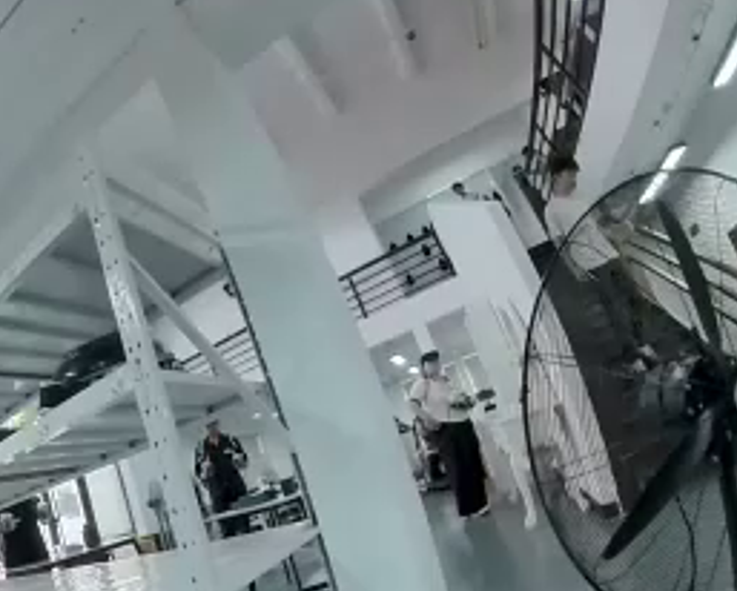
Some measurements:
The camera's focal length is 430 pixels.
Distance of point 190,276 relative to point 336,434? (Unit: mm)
704 mm.

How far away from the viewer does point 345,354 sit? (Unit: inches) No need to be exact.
42 in.

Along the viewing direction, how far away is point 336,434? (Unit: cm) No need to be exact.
102 cm.

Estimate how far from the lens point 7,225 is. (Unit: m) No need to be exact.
1.60 m.

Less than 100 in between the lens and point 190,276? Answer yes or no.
Yes.

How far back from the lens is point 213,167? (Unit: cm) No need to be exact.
126 cm.

